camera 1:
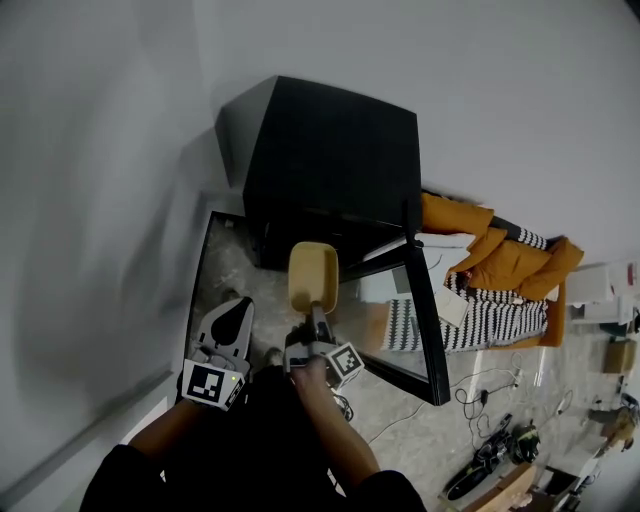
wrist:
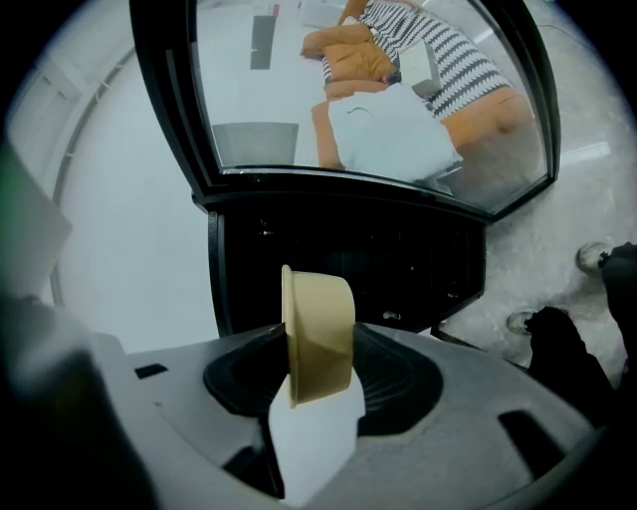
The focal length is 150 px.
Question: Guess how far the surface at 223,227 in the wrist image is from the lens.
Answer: around 240 mm

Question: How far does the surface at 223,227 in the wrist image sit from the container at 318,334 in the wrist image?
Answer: around 249 mm

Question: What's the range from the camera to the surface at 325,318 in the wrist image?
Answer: around 94 mm

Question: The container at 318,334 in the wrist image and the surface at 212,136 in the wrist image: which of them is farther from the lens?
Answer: the surface at 212,136 in the wrist image

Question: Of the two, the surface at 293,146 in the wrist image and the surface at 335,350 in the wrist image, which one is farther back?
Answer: the surface at 293,146 in the wrist image

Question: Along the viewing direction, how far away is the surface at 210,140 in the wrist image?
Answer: around 136 mm

